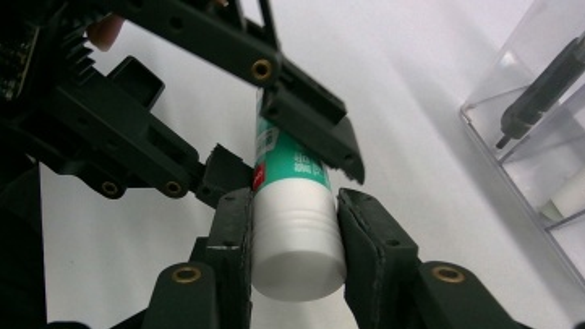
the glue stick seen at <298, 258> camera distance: 7.5 centimeters
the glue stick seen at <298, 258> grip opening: 1.9 centimeters
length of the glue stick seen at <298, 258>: 4.1 centimeters
